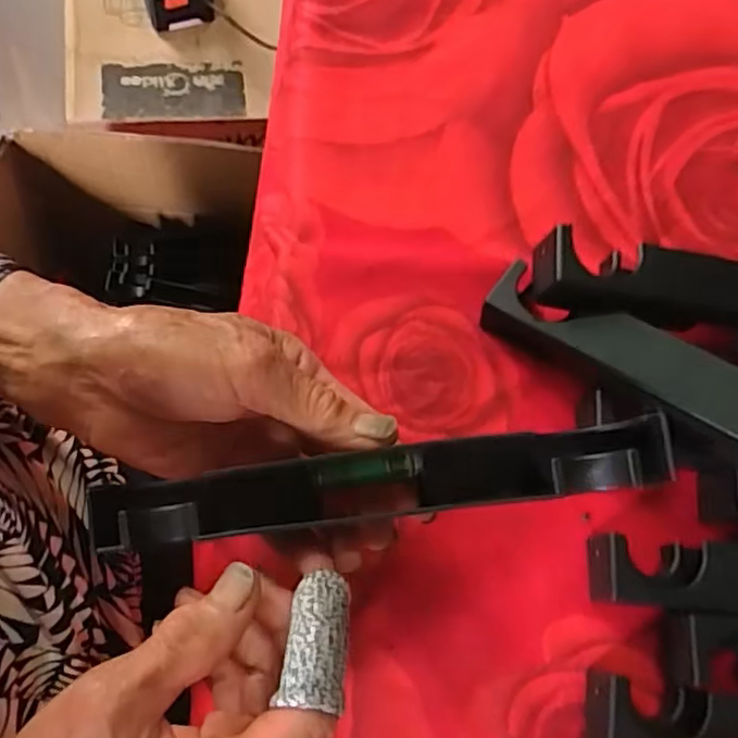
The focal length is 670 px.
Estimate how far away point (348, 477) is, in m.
0.23
